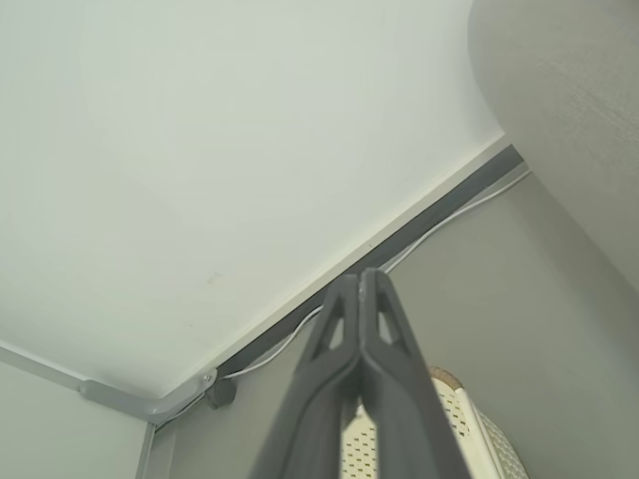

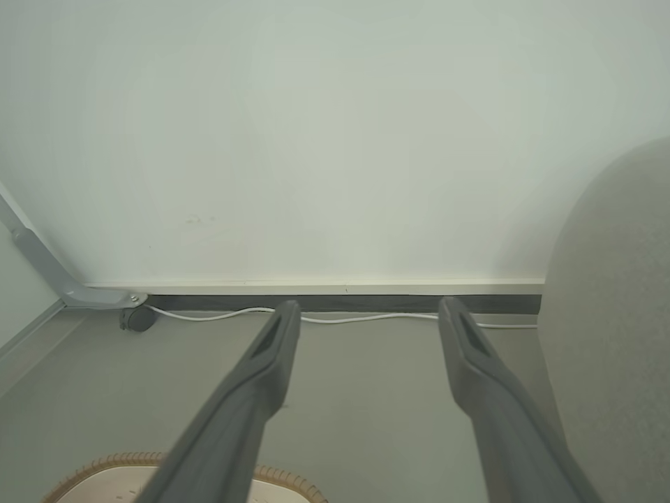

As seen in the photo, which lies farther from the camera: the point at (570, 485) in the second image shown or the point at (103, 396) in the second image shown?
point at (103, 396) in the second image shown
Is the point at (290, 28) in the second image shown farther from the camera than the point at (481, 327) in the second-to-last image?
No
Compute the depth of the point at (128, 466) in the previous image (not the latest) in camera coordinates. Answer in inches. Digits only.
38.1
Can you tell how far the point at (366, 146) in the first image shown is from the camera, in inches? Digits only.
29.7
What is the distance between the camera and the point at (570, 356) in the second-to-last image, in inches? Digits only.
20.8
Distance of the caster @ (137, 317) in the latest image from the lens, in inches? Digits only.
29.8
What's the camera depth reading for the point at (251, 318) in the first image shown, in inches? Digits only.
38.3
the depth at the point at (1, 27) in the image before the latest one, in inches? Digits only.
24.0
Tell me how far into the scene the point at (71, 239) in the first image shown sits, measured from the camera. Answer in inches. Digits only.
32.1
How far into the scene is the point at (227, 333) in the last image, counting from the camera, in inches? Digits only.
27.6
